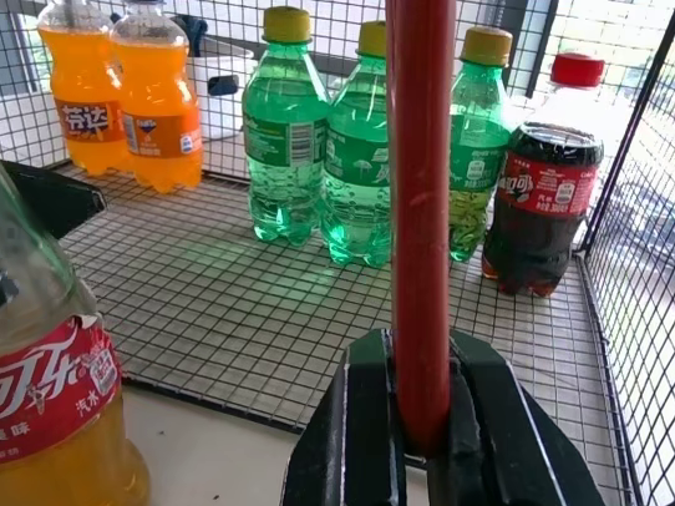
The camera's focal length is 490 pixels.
**Question:** For which would a laser rangefinder at the camera measure a shorter light flight time: the cap at column 486, row 46 or the red handle at column 420, row 24?
**Answer:** the red handle

**Question:** If pixel size alone were used to judge real size, would that method underestimate or overestimate the red handle at column 420, row 24 relative to the cap at column 486, row 46?
**Answer:** overestimate

